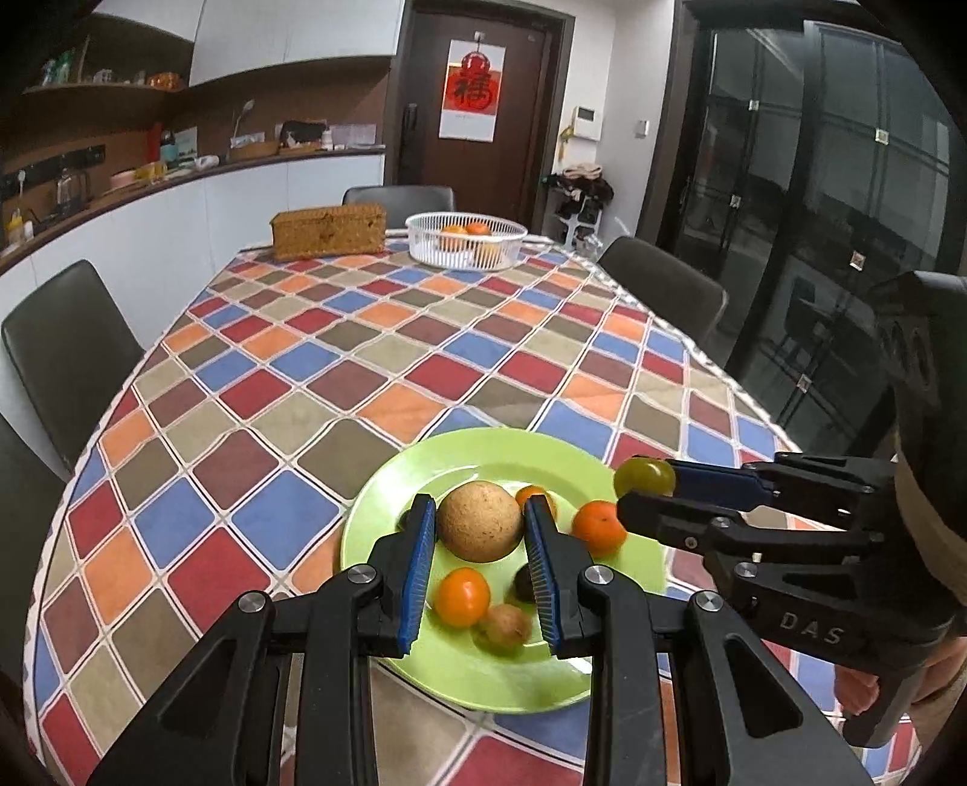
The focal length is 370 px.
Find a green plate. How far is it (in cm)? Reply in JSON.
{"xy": [484, 451], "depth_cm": 30.0}
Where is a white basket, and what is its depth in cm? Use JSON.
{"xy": [464, 239], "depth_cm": 62.9}
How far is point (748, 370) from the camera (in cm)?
123.1
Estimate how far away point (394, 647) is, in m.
0.07
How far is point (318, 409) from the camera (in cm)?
33.8
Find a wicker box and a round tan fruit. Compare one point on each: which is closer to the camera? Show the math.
Wicker box: pixel (330, 231), depth: about 68.0 cm
Round tan fruit: pixel (479, 520), depth: about 10.9 cm
Depths: 10.9 < 68.0
Closer: round tan fruit
